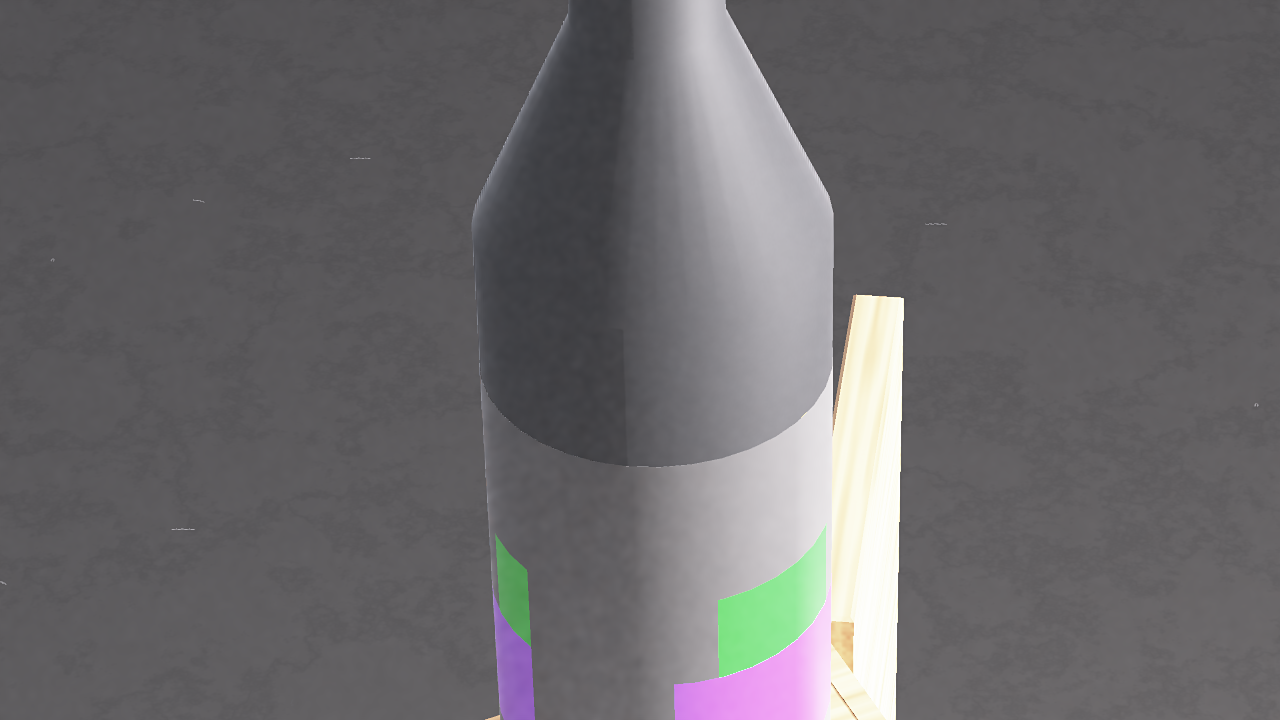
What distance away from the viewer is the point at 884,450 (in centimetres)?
113.4

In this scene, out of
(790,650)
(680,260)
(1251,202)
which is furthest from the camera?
(1251,202)

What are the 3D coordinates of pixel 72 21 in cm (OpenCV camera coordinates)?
(-29.9, -17.8, 222.0)

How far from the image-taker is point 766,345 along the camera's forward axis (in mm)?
868

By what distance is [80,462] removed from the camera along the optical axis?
1932mm

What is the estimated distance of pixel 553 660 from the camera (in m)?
0.922

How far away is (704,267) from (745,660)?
4.16 inches

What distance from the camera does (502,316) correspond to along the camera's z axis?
87.4 cm

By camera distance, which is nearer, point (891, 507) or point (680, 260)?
point (680, 260)

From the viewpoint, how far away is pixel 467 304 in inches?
79.49

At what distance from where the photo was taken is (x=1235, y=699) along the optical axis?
5.871 feet

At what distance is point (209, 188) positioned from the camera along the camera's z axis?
2099mm

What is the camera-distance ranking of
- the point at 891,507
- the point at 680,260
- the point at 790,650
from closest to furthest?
the point at 680,260 < the point at 790,650 < the point at 891,507

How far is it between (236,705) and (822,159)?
0.473m

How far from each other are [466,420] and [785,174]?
43.02 inches

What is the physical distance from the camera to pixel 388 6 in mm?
2225

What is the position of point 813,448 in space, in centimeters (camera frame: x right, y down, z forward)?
(3.7, 1.9, 89.9)

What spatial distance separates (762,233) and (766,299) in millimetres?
14

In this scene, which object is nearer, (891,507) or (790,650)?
(790,650)

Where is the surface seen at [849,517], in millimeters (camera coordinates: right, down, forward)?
(54, 41, 1095)

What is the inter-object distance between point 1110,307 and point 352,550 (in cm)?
39.0

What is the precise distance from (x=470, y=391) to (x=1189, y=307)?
344 millimetres

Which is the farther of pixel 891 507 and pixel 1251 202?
pixel 1251 202
